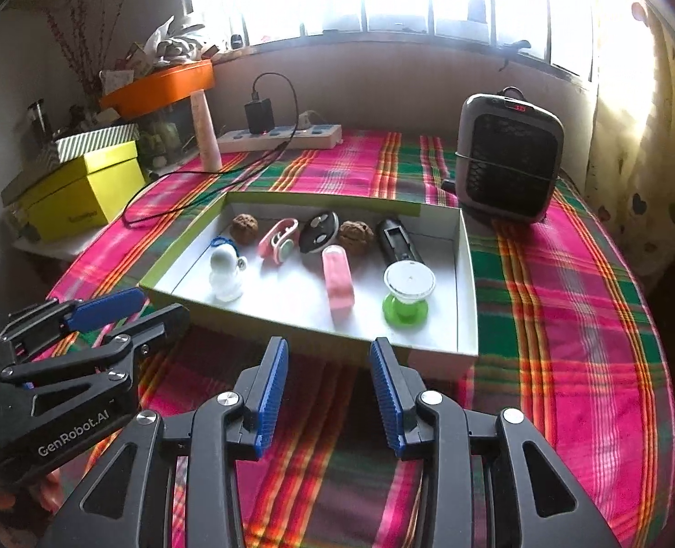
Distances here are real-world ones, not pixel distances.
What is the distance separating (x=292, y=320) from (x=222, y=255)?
0.071m

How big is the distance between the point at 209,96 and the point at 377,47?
42.8 centimetres

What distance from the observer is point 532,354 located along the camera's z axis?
0.162 meters

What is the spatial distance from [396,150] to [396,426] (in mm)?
447

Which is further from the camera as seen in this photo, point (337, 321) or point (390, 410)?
point (337, 321)

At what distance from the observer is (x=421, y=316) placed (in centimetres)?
18.8

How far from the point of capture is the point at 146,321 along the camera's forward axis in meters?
0.112

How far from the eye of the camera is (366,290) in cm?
21.5

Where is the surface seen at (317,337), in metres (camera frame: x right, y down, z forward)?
(-0.011, 0.035, 0.153)

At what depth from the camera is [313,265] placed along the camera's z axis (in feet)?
0.779

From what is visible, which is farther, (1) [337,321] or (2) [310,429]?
(1) [337,321]

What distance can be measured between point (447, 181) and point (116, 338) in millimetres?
367

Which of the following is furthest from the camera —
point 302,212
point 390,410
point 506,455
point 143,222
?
point 143,222

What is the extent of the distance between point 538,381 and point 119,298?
284 millimetres

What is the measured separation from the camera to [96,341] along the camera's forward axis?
18.6 centimetres

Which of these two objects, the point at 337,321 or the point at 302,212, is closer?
the point at 337,321

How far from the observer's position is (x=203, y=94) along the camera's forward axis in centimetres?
32.7

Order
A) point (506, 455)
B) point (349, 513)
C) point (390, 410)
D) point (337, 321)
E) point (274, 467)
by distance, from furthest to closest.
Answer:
point (337, 321) → point (274, 467) → point (349, 513) → point (390, 410) → point (506, 455)

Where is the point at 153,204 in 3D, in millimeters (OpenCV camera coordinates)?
(-288, -111, 362)

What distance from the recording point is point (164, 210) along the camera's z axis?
341mm

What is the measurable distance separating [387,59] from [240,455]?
2.112ft

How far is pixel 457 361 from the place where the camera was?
0.453ft

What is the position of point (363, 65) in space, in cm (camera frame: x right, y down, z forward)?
(6.0, -43.9, 46.9)
